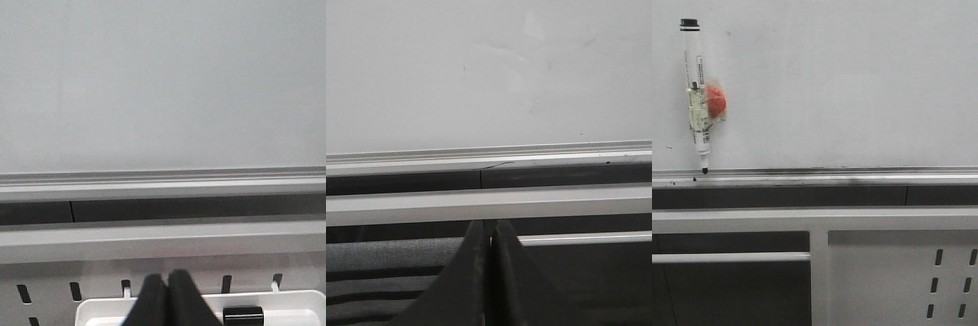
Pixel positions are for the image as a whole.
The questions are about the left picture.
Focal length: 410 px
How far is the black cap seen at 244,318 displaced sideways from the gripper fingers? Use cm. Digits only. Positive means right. 6.2
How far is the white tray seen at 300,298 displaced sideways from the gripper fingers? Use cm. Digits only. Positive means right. 11.0
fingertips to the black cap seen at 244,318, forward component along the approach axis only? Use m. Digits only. 0.174
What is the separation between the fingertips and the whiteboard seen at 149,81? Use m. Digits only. 0.132
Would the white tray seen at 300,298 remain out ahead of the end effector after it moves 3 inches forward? Yes.
